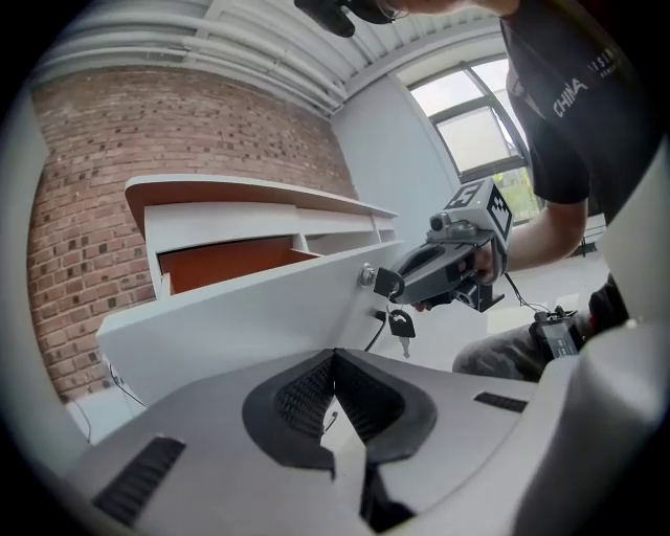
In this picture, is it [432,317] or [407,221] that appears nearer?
[432,317]

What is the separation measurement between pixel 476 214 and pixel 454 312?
114.9 centimetres

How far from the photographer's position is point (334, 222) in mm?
549

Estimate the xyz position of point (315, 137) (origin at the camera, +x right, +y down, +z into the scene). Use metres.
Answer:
(-0.231, -1.555, 1.560)

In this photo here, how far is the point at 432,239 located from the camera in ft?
0.71

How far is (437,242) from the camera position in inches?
8.02

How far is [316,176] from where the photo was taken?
1437mm

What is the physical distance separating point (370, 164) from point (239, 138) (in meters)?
1.52

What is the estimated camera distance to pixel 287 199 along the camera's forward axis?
1.161ft

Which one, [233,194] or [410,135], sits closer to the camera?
[233,194]

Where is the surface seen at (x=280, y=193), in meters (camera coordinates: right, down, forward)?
(-0.119, -0.163, 0.314)

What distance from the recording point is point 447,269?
0.15m

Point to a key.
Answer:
[400,326]

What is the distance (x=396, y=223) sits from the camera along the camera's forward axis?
5.896ft

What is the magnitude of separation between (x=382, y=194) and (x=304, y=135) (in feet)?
3.71

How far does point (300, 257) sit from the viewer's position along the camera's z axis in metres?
0.38

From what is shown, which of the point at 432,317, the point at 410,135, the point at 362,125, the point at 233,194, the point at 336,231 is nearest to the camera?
the point at 233,194

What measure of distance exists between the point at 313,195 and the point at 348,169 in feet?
6.52

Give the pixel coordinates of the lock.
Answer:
(369, 277)
